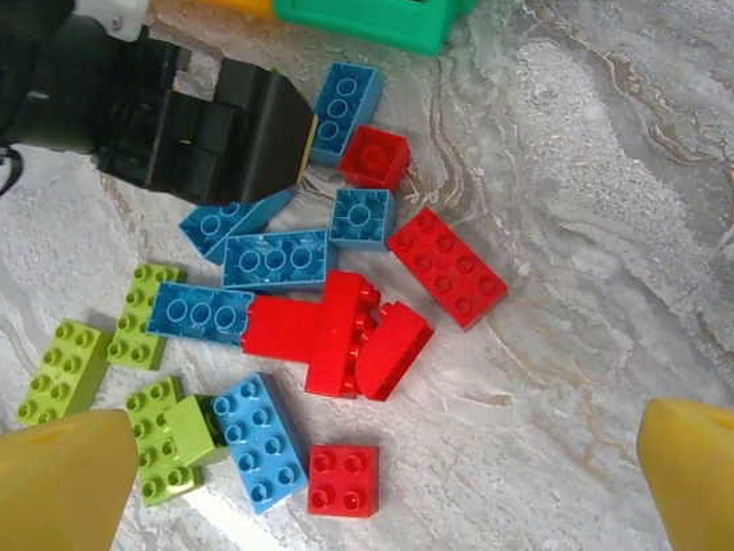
- Teleop check — nudging the hand 11 in forward, would it still be short of the blue lego at column 209, row 314? Yes or no?
- No.
- Teleop check — nudging the hand 11 in forward, would it still be short of the blue brick at column 265, row 441? Yes or no?
- No.
- What would it take, sideways and vertically, for the arm to point at the blue brick at column 265, row 441?
- Shift 2 in left and 5 in down.
